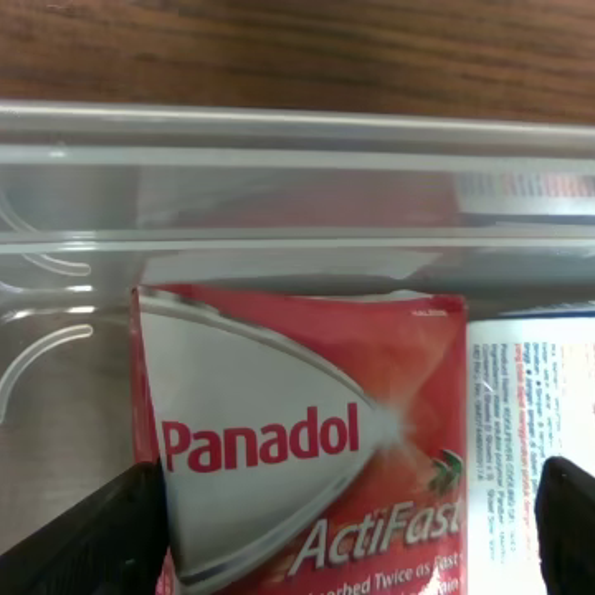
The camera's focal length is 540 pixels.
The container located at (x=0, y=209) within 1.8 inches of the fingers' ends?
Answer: No.
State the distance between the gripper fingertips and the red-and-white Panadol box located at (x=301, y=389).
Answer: roughly 19 millimeters
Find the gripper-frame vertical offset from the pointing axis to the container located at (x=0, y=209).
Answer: Up by 35 millimeters.
